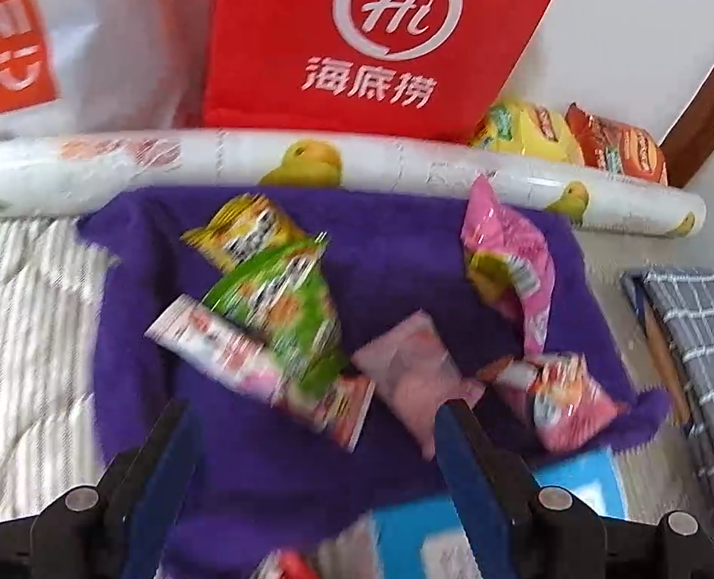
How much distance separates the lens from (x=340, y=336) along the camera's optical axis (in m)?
0.288

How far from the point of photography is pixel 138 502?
2.81 inches

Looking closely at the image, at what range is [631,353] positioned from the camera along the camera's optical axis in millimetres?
379

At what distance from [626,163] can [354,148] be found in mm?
411

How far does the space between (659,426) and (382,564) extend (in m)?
0.244

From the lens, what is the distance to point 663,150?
622 millimetres

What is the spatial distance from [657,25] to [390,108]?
0.419 m

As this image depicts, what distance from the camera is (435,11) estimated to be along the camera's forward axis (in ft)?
0.867

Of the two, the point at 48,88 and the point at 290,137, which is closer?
the point at 48,88

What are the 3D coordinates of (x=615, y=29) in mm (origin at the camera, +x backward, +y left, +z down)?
(-428, -315, -305)

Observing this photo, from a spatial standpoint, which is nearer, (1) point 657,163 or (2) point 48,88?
(2) point 48,88

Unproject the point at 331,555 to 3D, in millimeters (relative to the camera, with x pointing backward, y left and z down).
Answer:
(-214, 11, 139)

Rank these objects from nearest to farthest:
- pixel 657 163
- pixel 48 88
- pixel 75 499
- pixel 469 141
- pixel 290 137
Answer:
pixel 75 499 → pixel 48 88 → pixel 290 137 → pixel 469 141 → pixel 657 163

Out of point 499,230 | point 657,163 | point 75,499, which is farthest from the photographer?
point 657,163

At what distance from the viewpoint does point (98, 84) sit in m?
0.229

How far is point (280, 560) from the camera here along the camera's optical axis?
0.636 feet

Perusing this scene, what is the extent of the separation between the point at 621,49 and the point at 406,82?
1.178ft

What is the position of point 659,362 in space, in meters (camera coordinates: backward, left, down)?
(-0.376, -0.293, 0.069)

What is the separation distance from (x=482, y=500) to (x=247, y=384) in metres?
0.172

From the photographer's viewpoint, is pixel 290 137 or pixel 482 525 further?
pixel 290 137

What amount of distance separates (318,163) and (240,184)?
0.052 metres

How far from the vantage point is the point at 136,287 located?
0.736 feet

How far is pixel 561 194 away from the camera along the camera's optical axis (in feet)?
1.237
